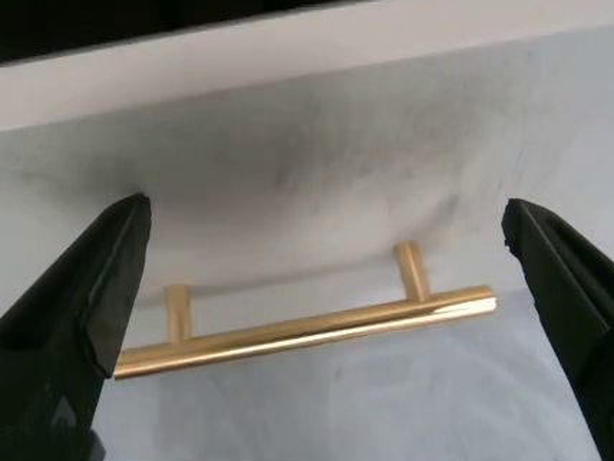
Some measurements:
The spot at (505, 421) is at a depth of 55 centimetres.
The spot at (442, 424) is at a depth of 54 centimetres.
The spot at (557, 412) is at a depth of 55 centimetres.
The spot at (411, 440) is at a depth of 54 centimetres.
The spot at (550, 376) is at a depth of 55 centimetres.
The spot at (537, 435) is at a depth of 54 centimetres.
